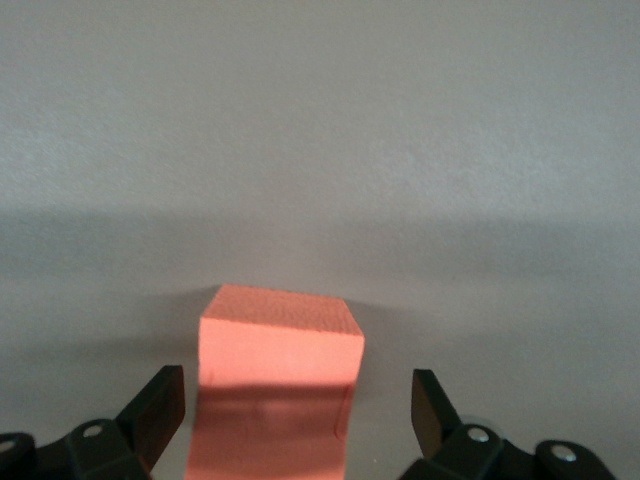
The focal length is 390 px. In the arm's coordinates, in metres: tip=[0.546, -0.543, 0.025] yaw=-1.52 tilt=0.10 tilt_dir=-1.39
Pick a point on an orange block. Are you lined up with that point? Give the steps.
Orange block: pixel (281, 352)
Spot straight below the gripper: (298, 390)
Offset right in the image ~ -0.007 m
Offset up in the image ~ 0.027 m
Image right, in the arm's axes = (cos(yaw), sin(yaw)) = (cos(-1.52), sin(-1.52)) = (0.051, -0.999)
Image up, in the arm's axes = (-sin(yaw), cos(yaw)) = (0.999, 0.051)
Move = offset right * image right + offset up * image up = -0.007 * (0.051, -0.999) + 0.027 * (0.999, 0.051) = (0.027, 0.008) m
New position = tip + move = (0.546, -0.543) + (0.027, 0.008) = (0.573, -0.535) m
Length of the move = sqrt(0.027**2 + 0.008**2) = 0.028 m
Lined up (within 0.02 m)? 0.028 >= 0.02, so no
